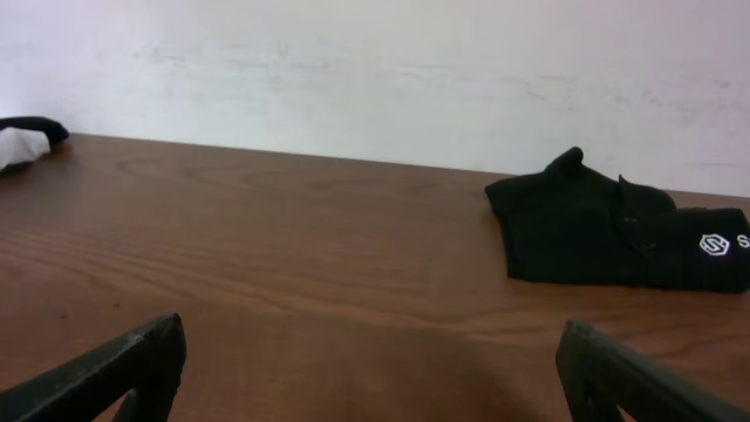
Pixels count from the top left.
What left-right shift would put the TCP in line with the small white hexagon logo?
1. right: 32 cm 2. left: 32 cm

1

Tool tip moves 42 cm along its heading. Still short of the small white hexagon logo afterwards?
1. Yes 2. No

2

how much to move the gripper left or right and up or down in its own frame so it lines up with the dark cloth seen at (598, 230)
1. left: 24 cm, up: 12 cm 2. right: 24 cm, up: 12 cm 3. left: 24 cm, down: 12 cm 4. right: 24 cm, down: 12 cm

4

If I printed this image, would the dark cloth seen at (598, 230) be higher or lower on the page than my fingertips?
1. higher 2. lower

1

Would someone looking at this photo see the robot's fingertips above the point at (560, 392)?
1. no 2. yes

2

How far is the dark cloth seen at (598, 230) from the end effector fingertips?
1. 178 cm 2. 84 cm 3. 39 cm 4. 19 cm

3

